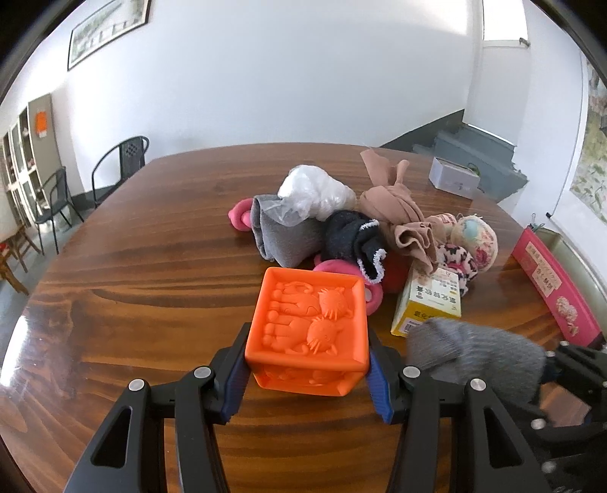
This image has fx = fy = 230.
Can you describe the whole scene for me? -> A robot gripper is working over a shiny brown wooden table in a room with white walls. A pile of cloth items and other odds and ends sits in the middle of the table, with a few boxes nearby. Black chairs and a shelving unit are off to the left, and some grey steps are at the back right.
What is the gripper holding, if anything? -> An orange cube with raised shapes on it.
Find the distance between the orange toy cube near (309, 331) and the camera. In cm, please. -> approximately 10.2 cm
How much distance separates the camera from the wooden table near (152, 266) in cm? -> approximately 23.1 cm
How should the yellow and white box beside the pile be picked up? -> Grip it gently by two opposite sides so that it doesn't get crushed, and take care not to drag the nearby fabric along with it.
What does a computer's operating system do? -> It manages the computer's hardware and lets other programs run on it.
